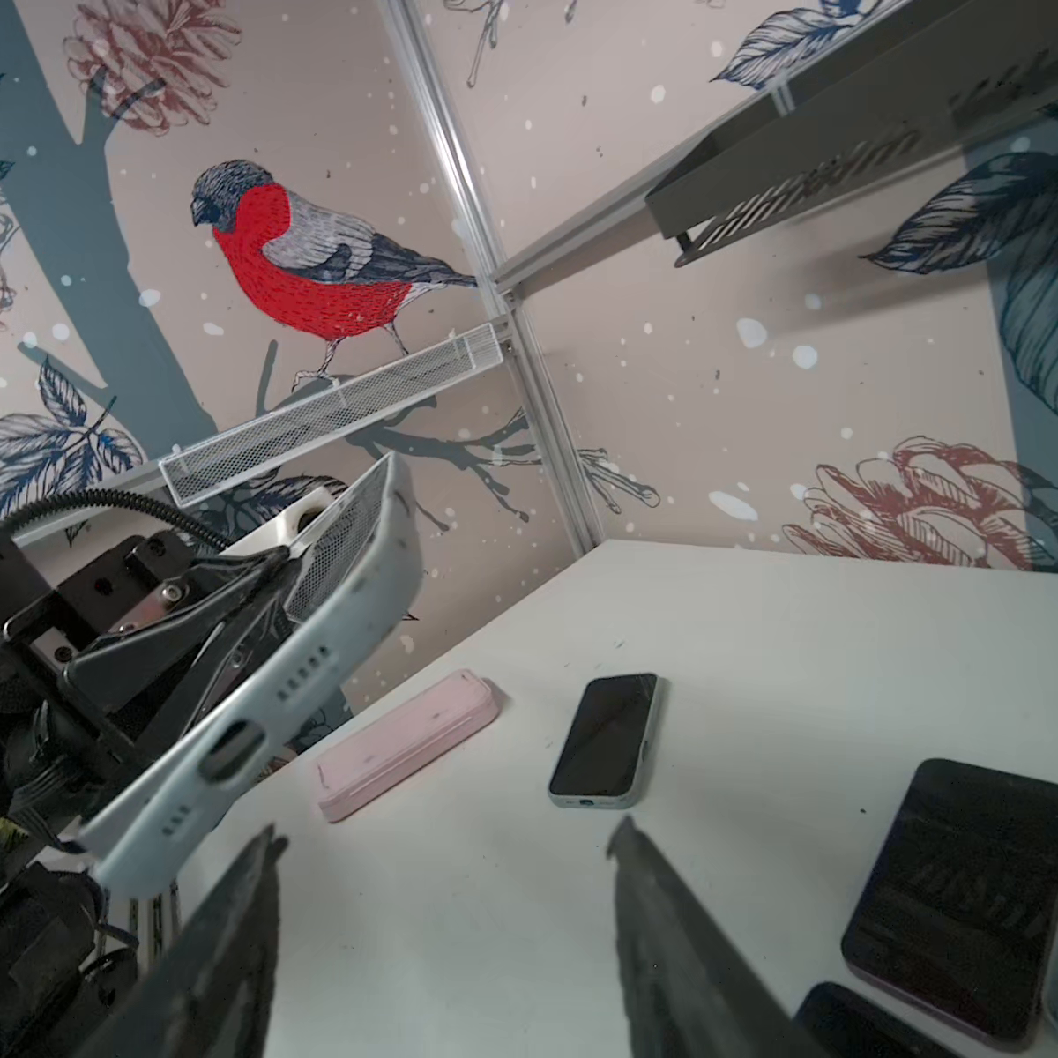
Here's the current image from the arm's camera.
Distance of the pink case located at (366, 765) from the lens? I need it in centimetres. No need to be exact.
approximately 60 cm

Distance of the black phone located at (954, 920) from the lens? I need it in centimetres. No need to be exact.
approximately 29 cm

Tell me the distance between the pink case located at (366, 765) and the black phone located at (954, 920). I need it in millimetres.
approximately 453 mm

